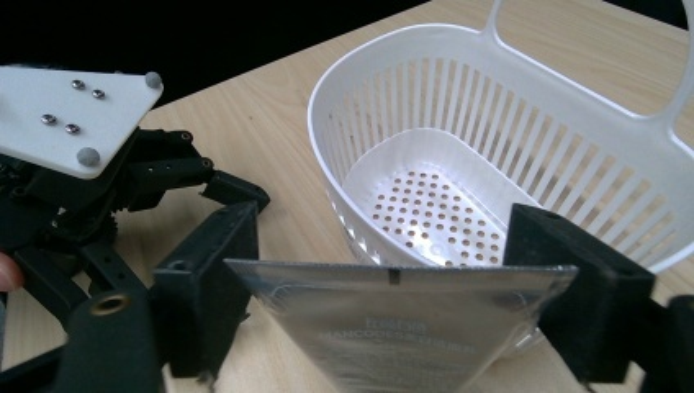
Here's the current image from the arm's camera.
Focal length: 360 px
<question>Is the white slotted plastic basket at (x=491, y=154) farther from the camera than the spot at (x=537, y=43), or is it the other way around?</question>
<answer>the spot at (x=537, y=43)</answer>
<question>From the camera's point of view, is the silvery flat-crimped tube at (x=401, y=326) or the spot at (x=46, y=138) farther away?</question>
<answer>the spot at (x=46, y=138)</answer>
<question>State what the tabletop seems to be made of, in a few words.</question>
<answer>Light wood or wood-look laminate</answer>
<question>If you measured straight from the silvery flat-crimped tube at (x=401, y=326) to the white slotted plastic basket at (x=491, y=154) with a ruler, what would you get?</question>
<answer>approximately 18.2cm</answer>
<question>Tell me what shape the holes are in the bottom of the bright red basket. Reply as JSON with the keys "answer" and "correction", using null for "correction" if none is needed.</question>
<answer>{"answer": "round", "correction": "The basket is white, not bright red."}</answer>
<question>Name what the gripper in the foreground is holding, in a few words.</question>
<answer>A silvery, flat-ended packet or tube</answer>
